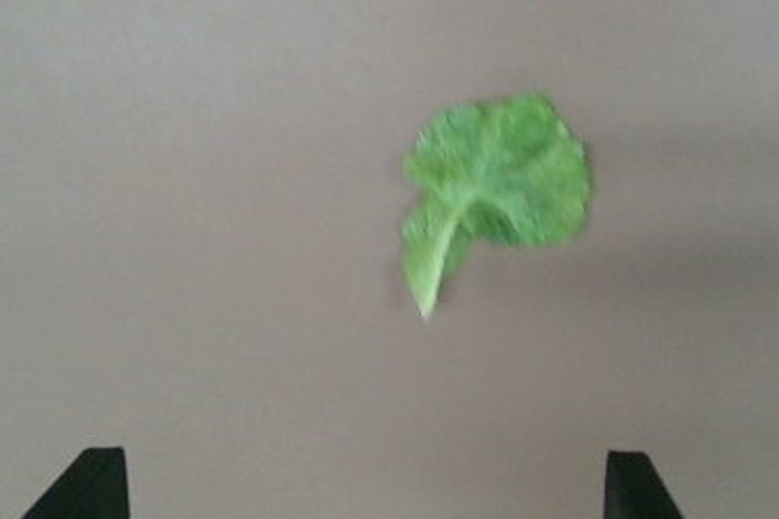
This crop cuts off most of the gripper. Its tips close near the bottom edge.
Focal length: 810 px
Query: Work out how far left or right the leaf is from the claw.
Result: right by 69 millimetres
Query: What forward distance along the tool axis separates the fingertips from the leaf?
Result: 416 millimetres
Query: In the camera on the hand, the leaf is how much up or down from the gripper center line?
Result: up by 36 millimetres
